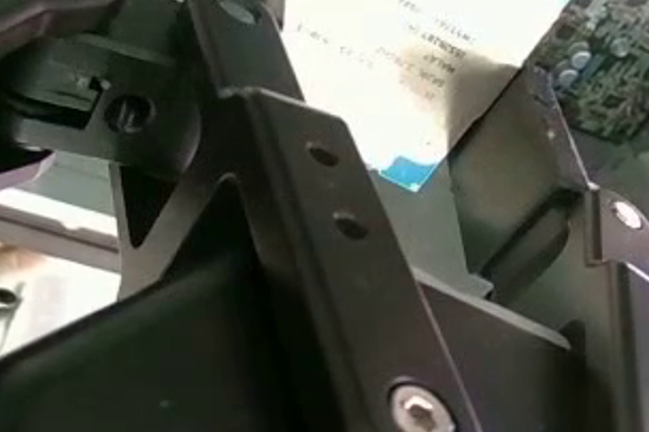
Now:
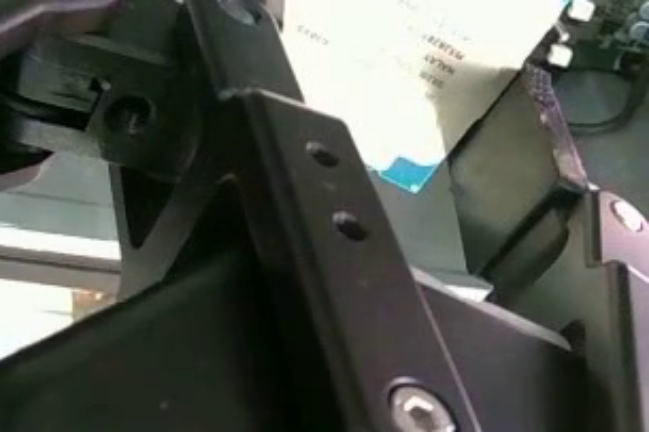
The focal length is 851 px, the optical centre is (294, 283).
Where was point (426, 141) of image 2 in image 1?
moved
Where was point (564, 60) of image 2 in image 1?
hidden
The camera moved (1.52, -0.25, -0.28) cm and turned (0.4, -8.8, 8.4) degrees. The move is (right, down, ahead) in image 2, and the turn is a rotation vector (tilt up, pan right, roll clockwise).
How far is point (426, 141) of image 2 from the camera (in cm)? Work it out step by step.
In image 1: it moved, so can't triangulate
Depth by eye ≈ 15.0 cm
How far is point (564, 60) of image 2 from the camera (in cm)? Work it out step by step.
In image 1: hidden, so can't triangulate
Depth by eye ≈ 33.0 cm
